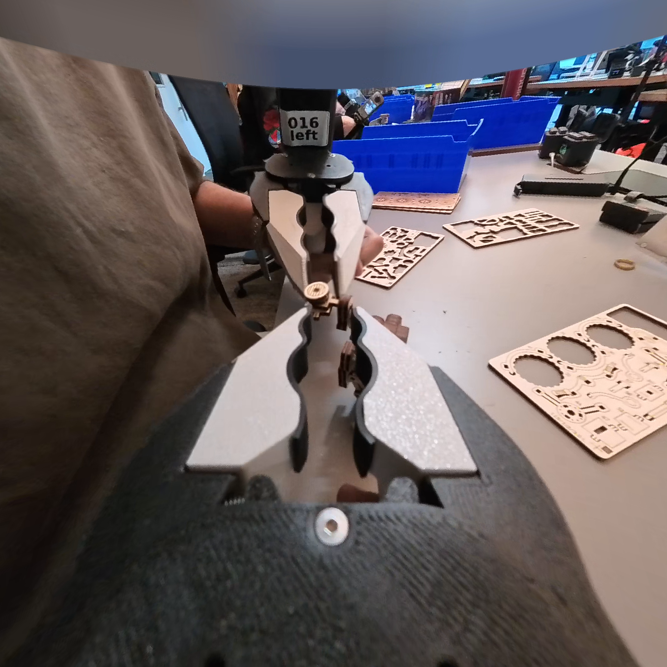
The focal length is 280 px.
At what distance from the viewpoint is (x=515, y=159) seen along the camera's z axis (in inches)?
28.72

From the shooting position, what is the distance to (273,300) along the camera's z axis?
163.6 cm

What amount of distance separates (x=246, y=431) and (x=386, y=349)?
2.15 inches

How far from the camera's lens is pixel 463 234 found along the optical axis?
1.365 feet

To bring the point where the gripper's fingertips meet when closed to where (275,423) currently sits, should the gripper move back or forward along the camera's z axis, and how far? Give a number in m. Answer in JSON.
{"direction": "back", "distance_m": 0.079}

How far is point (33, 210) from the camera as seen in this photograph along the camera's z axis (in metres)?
0.116

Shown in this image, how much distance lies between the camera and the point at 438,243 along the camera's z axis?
40.9cm

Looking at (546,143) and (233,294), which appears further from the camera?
(233,294)

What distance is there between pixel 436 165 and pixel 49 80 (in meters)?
0.554

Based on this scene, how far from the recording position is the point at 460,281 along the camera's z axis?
0.330m

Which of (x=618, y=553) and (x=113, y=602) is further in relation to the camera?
(x=618, y=553)

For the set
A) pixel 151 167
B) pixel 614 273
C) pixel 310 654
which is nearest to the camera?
pixel 310 654

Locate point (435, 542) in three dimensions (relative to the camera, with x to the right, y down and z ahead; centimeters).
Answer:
(1.8, 3.6, 4.8)

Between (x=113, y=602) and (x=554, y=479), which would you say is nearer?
(x=113, y=602)

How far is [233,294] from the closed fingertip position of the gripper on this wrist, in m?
1.714

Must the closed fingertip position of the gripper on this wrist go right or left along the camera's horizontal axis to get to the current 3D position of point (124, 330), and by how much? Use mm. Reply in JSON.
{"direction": "left", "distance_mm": 113}

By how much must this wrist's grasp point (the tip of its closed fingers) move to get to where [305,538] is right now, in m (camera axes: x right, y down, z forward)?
(-0.005, 0.050, -0.104)

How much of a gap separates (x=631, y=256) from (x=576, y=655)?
0.461 metres

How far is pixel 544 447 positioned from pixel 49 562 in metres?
0.271

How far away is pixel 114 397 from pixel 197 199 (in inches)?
11.61

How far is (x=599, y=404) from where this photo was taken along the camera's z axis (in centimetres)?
19.5

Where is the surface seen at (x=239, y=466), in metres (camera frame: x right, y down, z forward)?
(-0.021, 0.030, 0.063)

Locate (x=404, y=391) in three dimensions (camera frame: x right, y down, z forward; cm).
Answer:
(2.1, 1.7, 8.3)

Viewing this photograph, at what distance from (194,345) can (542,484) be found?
0.764 feet

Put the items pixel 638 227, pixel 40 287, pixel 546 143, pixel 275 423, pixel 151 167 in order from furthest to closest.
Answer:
pixel 546 143
pixel 638 227
pixel 151 167
pixel 40 287
pixel 275 423

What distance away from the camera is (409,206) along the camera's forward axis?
1.709 feet

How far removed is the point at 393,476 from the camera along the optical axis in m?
0.069
